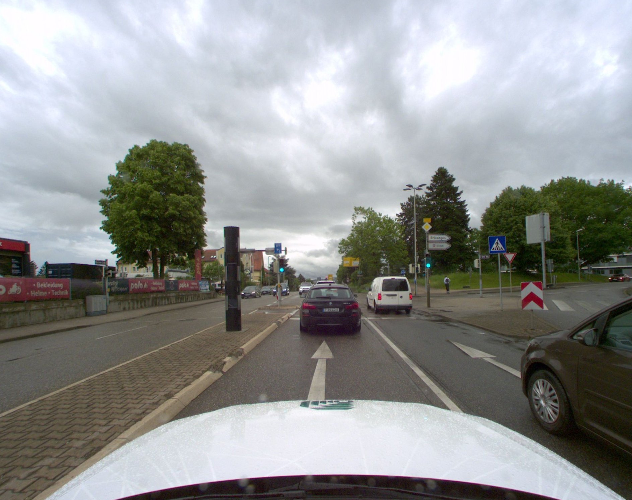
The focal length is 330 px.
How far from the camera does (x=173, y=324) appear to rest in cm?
1293

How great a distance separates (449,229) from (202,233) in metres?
40.6

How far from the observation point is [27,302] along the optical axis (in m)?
14.2

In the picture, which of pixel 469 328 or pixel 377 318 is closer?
pixel 469 328

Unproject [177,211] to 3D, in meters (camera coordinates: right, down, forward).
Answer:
(-14.94, -4.05, 36.04)

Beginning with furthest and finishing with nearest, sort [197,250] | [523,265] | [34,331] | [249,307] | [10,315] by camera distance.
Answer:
[523,265]
[197,250]
[249,307]
[10,315]
[34,331]

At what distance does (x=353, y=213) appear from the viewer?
2107 inches

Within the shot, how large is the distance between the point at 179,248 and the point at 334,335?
32.1 m

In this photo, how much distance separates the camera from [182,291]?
30.0m

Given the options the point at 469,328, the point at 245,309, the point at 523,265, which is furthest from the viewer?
the point at 523,265

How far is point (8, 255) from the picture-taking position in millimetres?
31398

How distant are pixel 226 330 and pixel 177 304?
19223 mm

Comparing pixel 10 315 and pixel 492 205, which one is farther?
pixel 492 205

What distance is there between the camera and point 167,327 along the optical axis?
12031mm

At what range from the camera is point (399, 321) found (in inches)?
475

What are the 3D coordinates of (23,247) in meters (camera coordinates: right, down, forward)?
(-28.47, -0.10, 32.50)

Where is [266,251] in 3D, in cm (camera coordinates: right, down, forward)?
(-585, 26, 3951)

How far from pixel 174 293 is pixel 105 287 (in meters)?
9.37

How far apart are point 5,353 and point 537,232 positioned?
136ft

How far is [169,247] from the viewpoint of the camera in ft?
114

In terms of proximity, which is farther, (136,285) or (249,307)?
(136,285)

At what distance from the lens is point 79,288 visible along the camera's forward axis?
17213 millimetres

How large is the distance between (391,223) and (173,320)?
1580 inches
